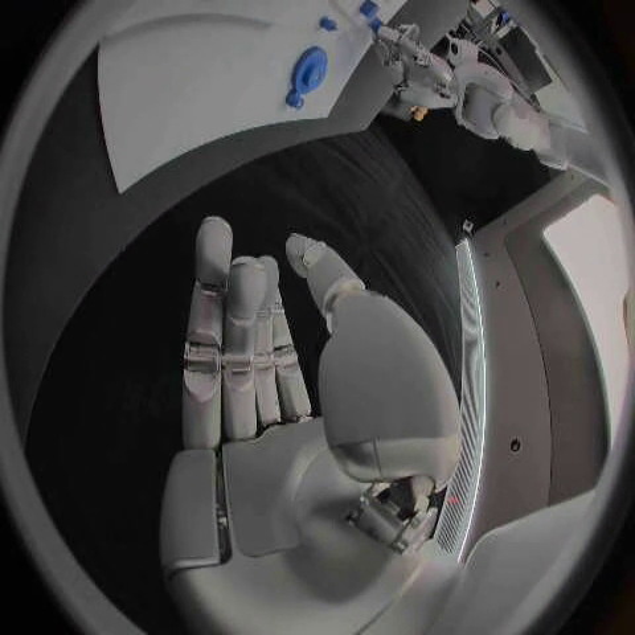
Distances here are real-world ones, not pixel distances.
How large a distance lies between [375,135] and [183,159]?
221.3 centimetres

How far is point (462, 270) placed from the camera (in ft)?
6.337

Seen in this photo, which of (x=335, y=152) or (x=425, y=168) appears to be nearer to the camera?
(x=335, y=152)

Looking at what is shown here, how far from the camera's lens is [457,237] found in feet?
7.118

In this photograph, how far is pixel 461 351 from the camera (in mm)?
1451

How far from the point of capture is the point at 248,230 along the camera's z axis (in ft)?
2.085

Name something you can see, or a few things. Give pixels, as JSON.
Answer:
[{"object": "board", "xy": [200, 93]}]

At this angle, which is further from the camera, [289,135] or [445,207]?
[445,207]

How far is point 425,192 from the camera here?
1935mm

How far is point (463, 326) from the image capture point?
1593 millimetres

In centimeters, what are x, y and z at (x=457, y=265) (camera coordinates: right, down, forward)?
(201.5, -57.3, 197.6)

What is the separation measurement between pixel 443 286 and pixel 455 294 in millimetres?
391

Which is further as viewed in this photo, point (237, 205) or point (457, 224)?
point (457, 224)

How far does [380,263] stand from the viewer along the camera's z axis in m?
1.007

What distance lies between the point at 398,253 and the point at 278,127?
3.739ft

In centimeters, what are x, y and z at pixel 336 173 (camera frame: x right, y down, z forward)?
(15.4, -72.8, 99.7)

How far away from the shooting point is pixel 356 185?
3.521 ft

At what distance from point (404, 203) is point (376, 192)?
1.445 ft
